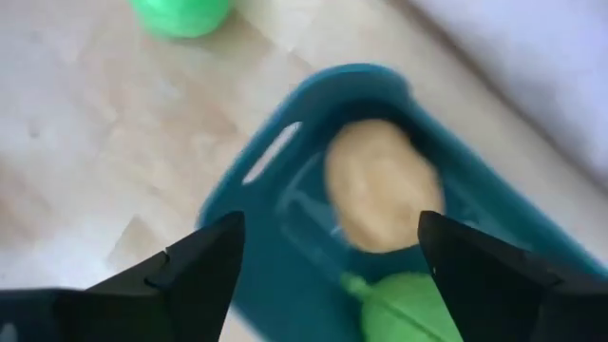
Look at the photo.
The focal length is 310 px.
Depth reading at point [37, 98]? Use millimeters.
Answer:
About 211 mm
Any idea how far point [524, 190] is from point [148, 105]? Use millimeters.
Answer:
About 210 mm
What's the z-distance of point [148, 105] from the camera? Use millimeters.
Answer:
About 188 mm
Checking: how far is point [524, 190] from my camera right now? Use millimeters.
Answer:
About 142 mm
